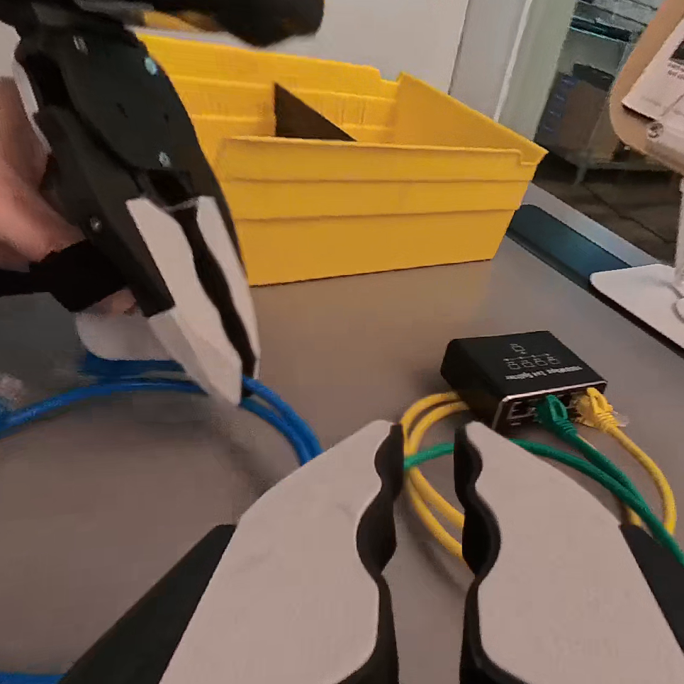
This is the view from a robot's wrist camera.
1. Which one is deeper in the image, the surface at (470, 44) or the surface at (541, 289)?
The surface at (470, 44)
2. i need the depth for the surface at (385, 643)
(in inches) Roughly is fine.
3 in
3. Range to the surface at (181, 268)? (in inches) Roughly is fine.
10 in
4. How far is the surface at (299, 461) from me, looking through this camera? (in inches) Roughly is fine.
11 in
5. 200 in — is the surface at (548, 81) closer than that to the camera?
Yes
